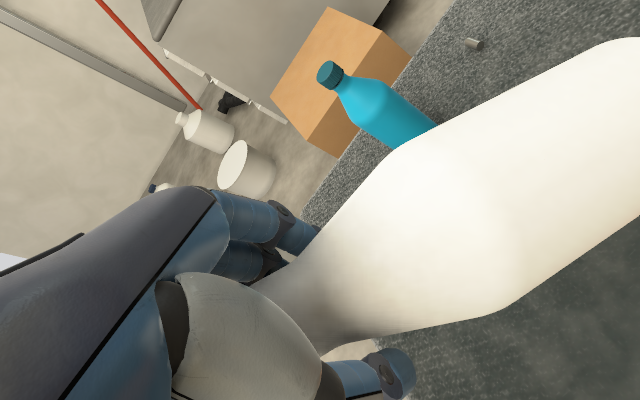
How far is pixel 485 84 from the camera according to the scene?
673 millimetres

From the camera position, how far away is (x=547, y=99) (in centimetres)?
14.0

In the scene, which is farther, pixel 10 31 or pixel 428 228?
pixel 10 31

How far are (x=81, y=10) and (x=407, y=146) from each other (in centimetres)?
440.4

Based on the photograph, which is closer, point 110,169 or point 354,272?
point 354,272

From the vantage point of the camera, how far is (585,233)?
13.2 centimetres

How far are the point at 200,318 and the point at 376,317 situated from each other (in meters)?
0.063

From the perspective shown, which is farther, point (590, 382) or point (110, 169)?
point (110, 169)

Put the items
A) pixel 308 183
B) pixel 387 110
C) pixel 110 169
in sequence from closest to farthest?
pixel 387 110 → pixel 308 183 → pixel 110 169

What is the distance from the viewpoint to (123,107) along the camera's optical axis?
421.0 centimetres

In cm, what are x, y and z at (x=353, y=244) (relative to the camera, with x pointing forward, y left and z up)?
(12.5, -1.0, -1.3)

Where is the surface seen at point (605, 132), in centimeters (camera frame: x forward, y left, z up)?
(13.3, -8.9, 2.1)

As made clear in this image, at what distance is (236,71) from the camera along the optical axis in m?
2.068

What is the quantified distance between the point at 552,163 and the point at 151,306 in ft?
0.379

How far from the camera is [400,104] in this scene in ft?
2.044

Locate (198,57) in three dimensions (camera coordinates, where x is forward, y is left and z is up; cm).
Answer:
(196.8, 56.4, 66.1)

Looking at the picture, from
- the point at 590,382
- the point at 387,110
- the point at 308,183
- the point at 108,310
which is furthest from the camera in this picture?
the point at 308,183

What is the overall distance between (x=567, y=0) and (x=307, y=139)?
1.091 metres

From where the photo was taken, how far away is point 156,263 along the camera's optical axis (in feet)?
0.266

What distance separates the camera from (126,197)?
4721mm

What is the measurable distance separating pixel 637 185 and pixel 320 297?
108mm

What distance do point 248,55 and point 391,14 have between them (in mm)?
887

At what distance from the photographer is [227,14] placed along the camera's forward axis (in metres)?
1.917
